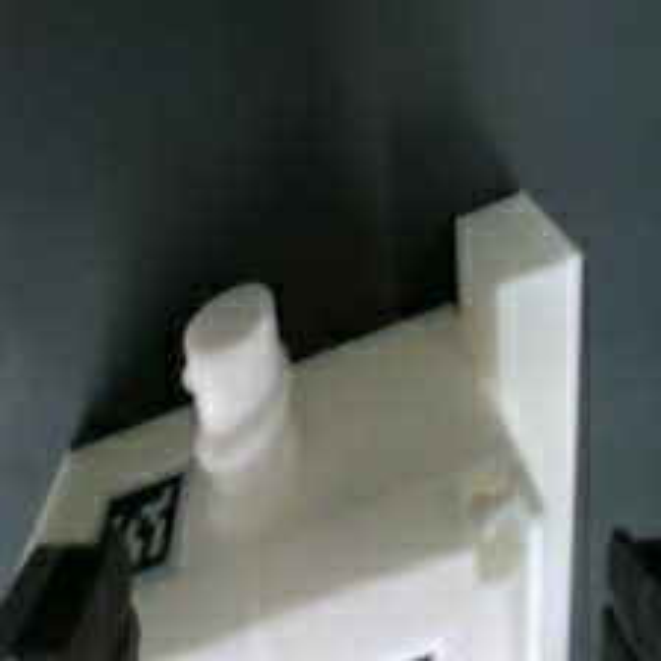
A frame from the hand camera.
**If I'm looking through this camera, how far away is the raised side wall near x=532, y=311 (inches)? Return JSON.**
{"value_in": 4.4}

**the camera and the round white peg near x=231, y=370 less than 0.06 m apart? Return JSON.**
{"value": false}

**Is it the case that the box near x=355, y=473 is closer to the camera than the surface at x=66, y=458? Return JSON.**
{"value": true}

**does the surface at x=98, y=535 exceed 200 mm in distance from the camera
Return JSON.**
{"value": false}

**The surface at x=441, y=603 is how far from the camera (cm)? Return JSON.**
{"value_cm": 9.4}

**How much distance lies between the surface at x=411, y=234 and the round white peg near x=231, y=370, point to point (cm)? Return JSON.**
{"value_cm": 6.2}

